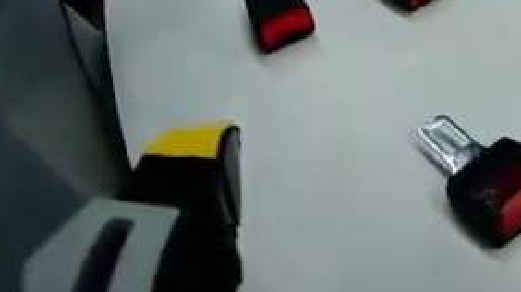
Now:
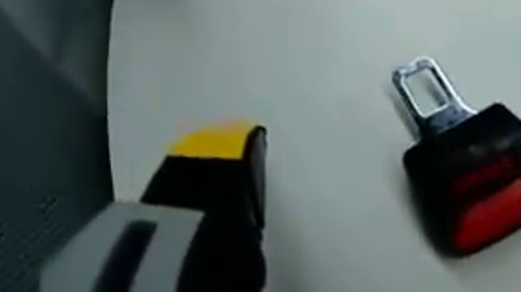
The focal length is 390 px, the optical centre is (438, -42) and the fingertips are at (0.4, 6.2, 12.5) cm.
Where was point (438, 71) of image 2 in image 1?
[454, 121]
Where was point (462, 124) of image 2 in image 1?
[483, 154]
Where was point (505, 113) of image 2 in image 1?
[511, 142]
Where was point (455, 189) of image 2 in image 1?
[493, 193]
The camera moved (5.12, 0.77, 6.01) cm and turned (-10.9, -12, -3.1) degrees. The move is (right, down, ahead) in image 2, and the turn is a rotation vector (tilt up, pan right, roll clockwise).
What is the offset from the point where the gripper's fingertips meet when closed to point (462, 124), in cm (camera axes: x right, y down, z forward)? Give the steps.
Match in image 1: (483, 154)
Lens distortion: large, but it has little effect on this depth
Corrected for the turn = (483, 154) rotated by (10.9, 12, 3.1) degrees = (554, 78)
Disparity in x = 554 − 462 = 92 px
Pixels from centre = 554 − 438 = 116 px
Depth = (focal length × move right − pixels from centre × move ahead) ÷ disparity = (390 × 5.12 − 116 × 6.01) ÷ 92 = (1996.8 − 697.16) ÷ 92 = 1299.64 ÷ 92 = 14.1 cm
Right of the camera ≈ 0.9 cm
Down from the camera ≈ 6.4 cm
Offset = (right, down, depth) − fingertips = (0.9, 6.4, 14.1) − (0.4, 6.2, 12.5) = (0.5, 0.2, 1.6) cm
Is that point where the fingertips would close? no
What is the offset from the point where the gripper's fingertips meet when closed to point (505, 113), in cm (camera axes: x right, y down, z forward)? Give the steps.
Match in image 1: (511, 142)
Lens distortion: large, but it has little effect on this depth
Corrected for the turn = (511, 142) rotated by (10.9, 12, 3.1) degrees = (584, 71)
Disparity in x = 584 − 505 = 79 px
Pixels from centre = 584 − 438 = 146 px
Depth = (focal length × move right − pixels from centre × move ahead) ÷ disparity = (390 × 5.12 − 146 × 6.01) ÷ 79 = (1996.8 − 877.46) ÷ 79 = 1119.34 ÷ 79 = 14.2 cm
Right of the camera ≈ 2.6 cm
Down from the camera ≈ 6.0 cm
Offset = (right, down, depth) − fingertips = (2.6, 6.0, 14.2) − (0.4, 6.2, 12.5) = (2.2, -0.2, 1.7) cm
Is that point where the fingertips would close? no
